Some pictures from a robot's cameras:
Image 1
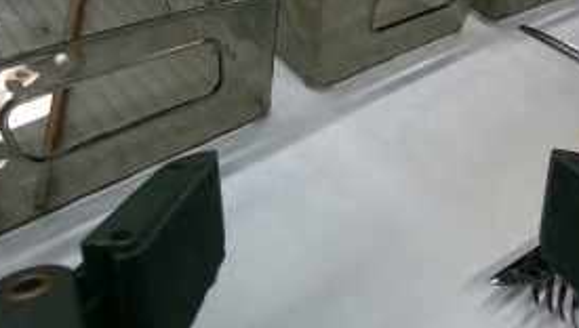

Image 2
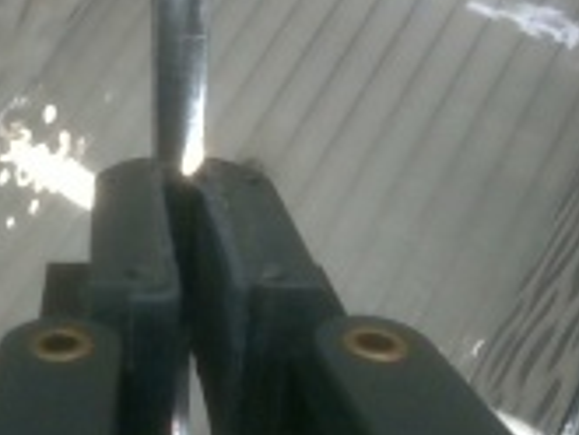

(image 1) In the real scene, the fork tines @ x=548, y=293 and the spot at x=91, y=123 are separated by 9.1 inches, point to point.
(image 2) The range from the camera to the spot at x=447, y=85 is 9.2 inches.
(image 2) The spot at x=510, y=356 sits 7.8 inches from the camera.
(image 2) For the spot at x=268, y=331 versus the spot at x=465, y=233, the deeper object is the spot at x=465, y=233.
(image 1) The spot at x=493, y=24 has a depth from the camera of 13.7 inches.
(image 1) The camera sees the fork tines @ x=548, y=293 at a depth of 7.4 inches.
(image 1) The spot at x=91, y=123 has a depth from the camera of 9.4 inches.
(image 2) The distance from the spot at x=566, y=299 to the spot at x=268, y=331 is 4.4 inches.
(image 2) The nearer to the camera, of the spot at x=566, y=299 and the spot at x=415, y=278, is the spot at x=566, y=299.
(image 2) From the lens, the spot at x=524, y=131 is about 9.1 inches away.
